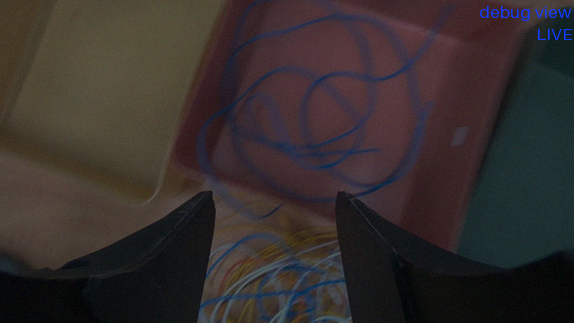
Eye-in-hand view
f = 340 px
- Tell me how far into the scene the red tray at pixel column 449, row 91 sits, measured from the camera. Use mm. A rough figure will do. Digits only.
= 288
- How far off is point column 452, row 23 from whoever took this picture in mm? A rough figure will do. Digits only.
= 275
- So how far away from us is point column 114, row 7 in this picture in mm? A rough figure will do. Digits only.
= 298
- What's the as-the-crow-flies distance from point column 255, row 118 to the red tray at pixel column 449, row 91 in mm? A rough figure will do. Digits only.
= 164
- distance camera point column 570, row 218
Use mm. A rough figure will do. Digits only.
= 284
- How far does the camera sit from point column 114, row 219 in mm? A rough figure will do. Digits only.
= 287
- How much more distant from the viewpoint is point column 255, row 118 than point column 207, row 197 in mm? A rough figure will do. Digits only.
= 157
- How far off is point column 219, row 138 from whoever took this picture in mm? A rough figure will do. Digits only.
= 289
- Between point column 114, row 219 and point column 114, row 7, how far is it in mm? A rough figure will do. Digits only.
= 189
